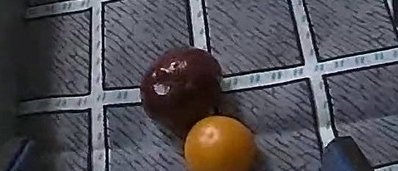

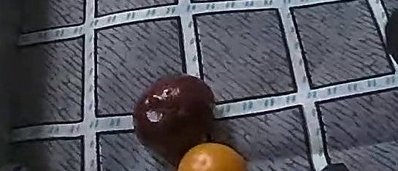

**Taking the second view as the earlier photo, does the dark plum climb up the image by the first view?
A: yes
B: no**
A: yes

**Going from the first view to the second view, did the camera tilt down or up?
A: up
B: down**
A: up

